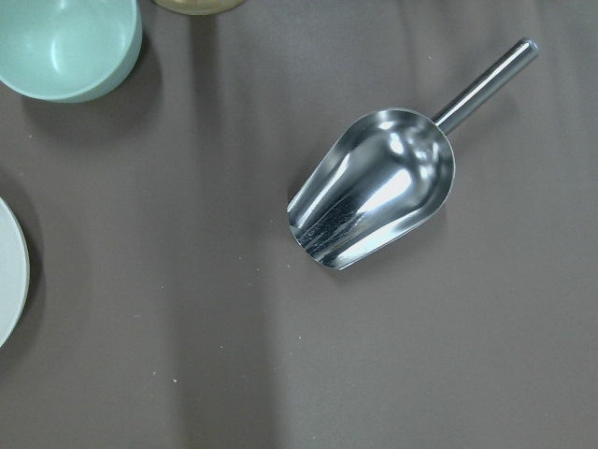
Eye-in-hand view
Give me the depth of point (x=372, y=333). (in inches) 14.8in
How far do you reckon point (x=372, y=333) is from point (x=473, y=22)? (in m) 0.291m
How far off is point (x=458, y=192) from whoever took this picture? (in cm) 38.0cm
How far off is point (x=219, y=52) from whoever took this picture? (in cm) 39.8cm
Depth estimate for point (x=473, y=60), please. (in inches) 15.2in
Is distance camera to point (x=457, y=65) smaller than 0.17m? no
